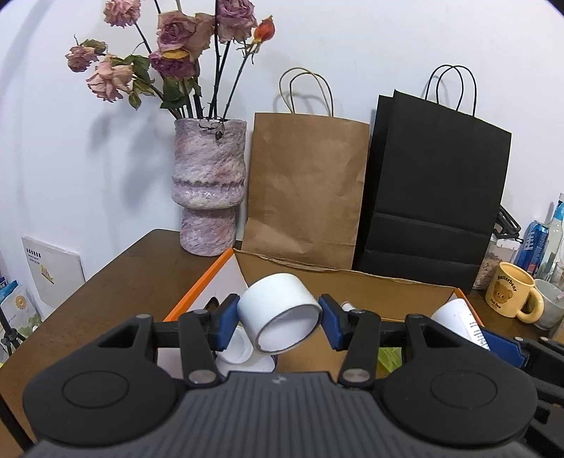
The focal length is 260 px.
Who's farther from the camera here, point column 494, row 186 or point column 185, row 420? Use a full sentence.
Answer:
In terms of distance to the camera, between point column 494, row 186 and point column 185, row 420 the larger belongs to point column 494, row 186.
Say the depth of point column 396, row 261. Use a full sentence.
Answer:
Relative to the camera, point column 396, row 261 sits at a depth of 42.1 cm.
Tell me how far into the scene point column 222, row 327 sits, measured from the camera. Use a full sentence.
Answer:
From the lens, point column 222, row 327 is about 10.6 cm away.
Estimate the distance from the camera to point column 234, row 360. Use a full sentence.
Answer:
Measured from the camera, point column 234, row 360 is 23.8 cm away.
Let me know the depth of point column 177, row 88. Use a full sentence.
Answer:
Measured from the camera, point column 177, row 88 is 35.9 cm away.
Point column 222, row 327 from point column 177, row 88, distance? Use a full sentence.
Answer:
Point column 177, row 88 lies at a distance from point column 222, row 327 of about 40.3 cm.
